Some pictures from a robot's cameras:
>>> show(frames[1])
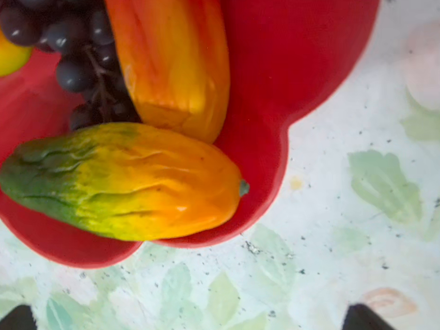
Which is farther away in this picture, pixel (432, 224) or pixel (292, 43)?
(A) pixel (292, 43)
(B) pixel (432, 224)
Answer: B
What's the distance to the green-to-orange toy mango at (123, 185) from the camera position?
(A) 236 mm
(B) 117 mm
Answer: B
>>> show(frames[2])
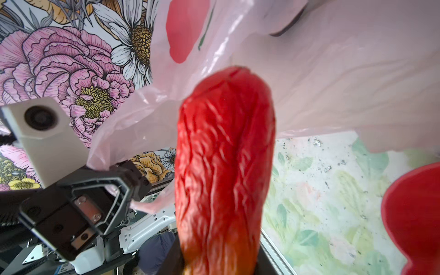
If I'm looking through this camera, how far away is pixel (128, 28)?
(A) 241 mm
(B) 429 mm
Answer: B
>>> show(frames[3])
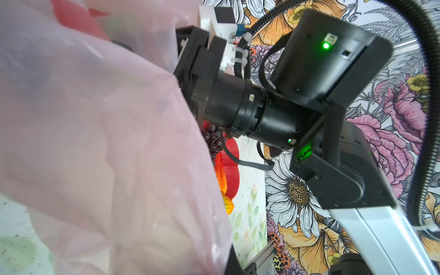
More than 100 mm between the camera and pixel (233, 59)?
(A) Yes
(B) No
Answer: A
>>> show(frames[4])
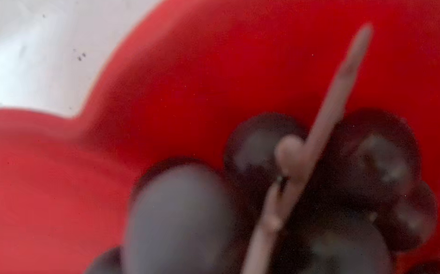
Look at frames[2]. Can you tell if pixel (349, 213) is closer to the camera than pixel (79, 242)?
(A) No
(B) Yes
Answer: A
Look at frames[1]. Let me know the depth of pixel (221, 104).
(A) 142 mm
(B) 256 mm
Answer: A
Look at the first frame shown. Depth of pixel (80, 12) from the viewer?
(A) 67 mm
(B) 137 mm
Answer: B
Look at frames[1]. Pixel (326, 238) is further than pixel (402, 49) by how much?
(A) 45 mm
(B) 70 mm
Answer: A
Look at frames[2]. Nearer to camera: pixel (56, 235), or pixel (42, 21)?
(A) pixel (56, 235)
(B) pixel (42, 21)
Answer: A
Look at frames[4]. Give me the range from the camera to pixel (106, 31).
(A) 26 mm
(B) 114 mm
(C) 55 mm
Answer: B
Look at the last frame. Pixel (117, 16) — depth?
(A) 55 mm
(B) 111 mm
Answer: B
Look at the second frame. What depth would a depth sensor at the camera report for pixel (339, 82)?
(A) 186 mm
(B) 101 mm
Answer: A
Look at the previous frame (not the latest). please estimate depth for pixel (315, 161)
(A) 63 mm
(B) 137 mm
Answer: B
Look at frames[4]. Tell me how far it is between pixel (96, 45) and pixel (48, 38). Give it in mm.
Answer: 18 mm
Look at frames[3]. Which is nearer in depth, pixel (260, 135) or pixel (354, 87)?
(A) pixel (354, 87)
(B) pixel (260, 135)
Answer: A
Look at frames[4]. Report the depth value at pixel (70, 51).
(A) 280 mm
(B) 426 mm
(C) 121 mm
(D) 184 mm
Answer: C
